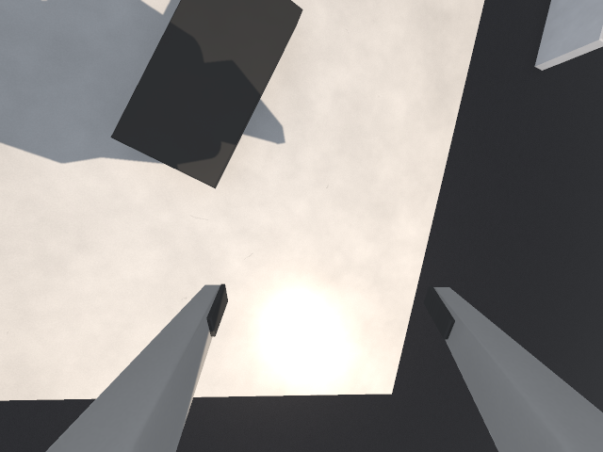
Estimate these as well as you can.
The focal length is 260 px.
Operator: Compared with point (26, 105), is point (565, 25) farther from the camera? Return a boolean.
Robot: True
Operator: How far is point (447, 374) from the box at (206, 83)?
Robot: Approx. 162.5 cm.
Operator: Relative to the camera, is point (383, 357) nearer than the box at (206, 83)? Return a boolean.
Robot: False
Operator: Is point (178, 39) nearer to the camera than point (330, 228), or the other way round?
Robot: Point (178, 39).
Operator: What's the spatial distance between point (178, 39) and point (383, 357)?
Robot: Approx. 33.0 cm.
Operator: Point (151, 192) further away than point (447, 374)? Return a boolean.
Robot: False
